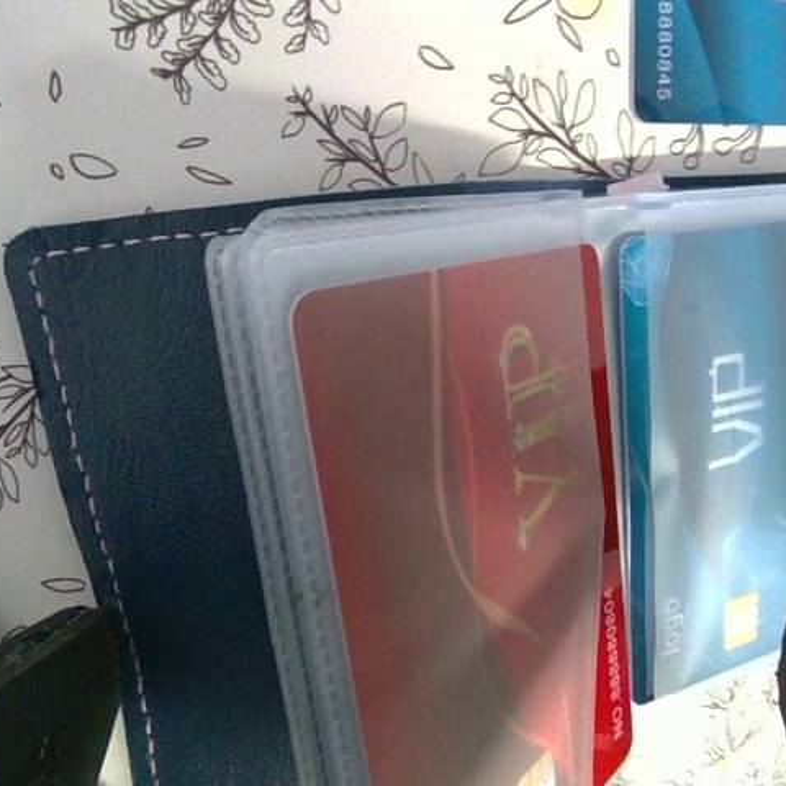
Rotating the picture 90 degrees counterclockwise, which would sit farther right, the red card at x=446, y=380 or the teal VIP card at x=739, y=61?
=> The red card
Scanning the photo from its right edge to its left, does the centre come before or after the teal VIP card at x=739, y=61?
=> After
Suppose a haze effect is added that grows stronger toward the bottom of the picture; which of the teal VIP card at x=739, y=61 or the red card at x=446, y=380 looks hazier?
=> The red card
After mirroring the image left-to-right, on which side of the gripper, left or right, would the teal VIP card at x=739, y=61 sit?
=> Left
